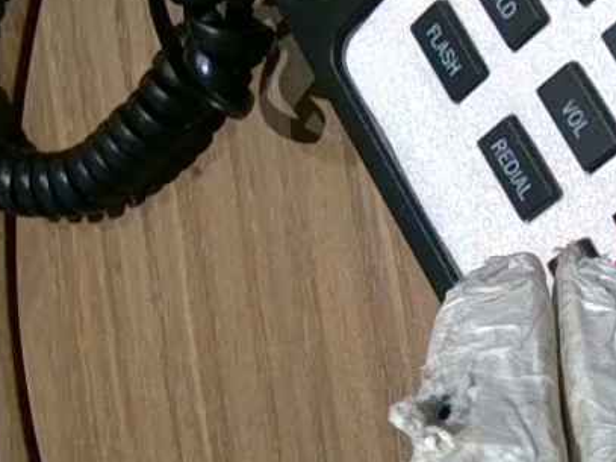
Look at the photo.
**So how far away from us is the round wooden table seen at (218,432) in this picture? Give it in centimetres. Just the number.**
22.1

**How far away from the viewer does the point at (507,18) sit? Give it in centimetres. Just the number.**
14.6

**So how far is the round wooden table seen at (218,432) from the point at (285,280)? Give it in centimetres. Just the number.**
3.9

